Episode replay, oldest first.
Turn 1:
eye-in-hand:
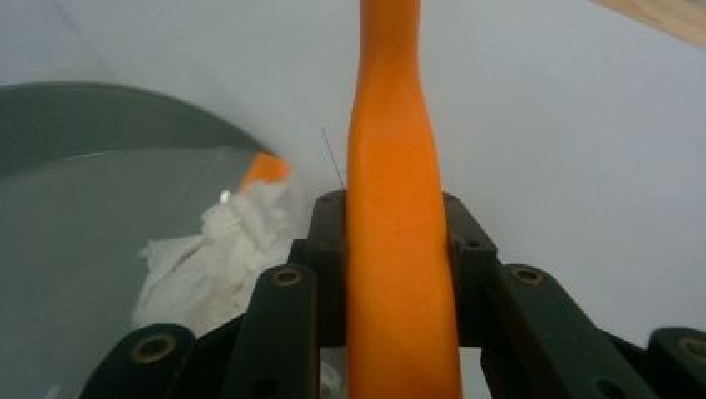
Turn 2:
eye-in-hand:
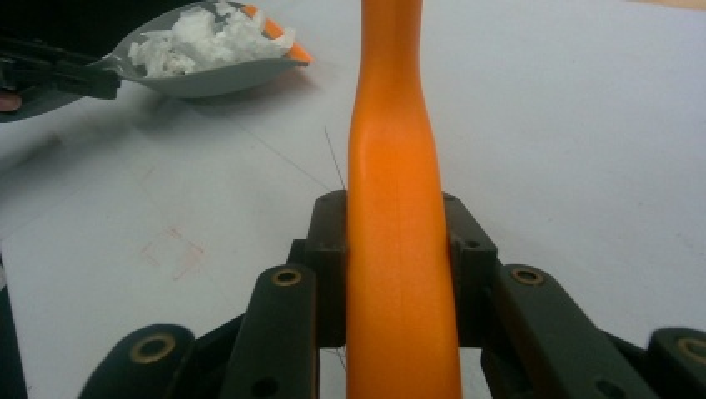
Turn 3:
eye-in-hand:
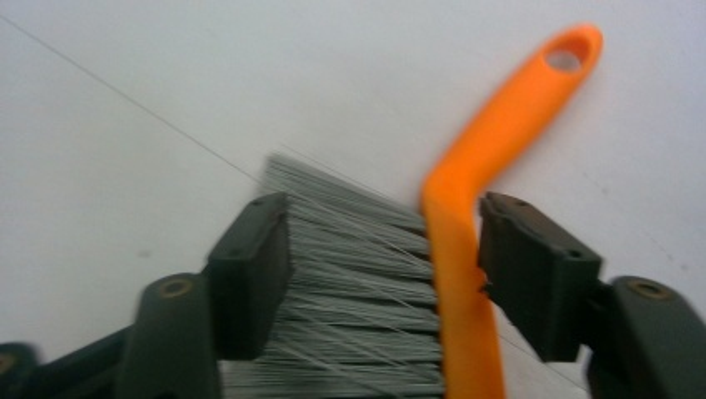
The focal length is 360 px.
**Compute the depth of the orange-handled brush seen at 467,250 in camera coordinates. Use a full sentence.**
From the lens, the orange-handled brush seen at 467,250 is about 11.0 cm away.

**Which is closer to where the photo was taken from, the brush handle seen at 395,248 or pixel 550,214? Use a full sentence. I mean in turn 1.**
Of the two, the brush handle seen at 395,248 and pixel 550,214, the one nearest the camera is the brush handle seen at 395,248.

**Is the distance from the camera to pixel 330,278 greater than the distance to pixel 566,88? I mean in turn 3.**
no

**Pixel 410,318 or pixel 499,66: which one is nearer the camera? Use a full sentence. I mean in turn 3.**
Comparing pixel 410,318 and pixel 499,66, the smaller distance from the camera belongs to pixel 410,318.

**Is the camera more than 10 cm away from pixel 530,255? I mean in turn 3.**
no

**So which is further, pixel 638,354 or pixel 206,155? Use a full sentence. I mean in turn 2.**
Between pixel 638,354 and pixel 206,155, the object deeper in the scene is pixel 206,155.

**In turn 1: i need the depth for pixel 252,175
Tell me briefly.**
Pixel 252,175 has a depth from the camera of 17.8 cm.

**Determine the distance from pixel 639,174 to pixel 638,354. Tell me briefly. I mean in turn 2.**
Going straight from pixel 639,174 to pixel 638,354 covers 18.2 cm.

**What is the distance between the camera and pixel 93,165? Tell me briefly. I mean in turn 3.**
The z-distance from the camera to pixel 93,165 is 15.3 cm.

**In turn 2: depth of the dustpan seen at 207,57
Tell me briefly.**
The depth of the dustpan seen at 207,57 is 29.6 cm.

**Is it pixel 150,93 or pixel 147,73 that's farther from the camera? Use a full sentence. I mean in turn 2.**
As for pixel 150,93 and pixel 147,73, the farther away is pixel 150,93.

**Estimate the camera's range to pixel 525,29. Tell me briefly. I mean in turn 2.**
Pixel 525,29 sits 31.1 cm from the camera.

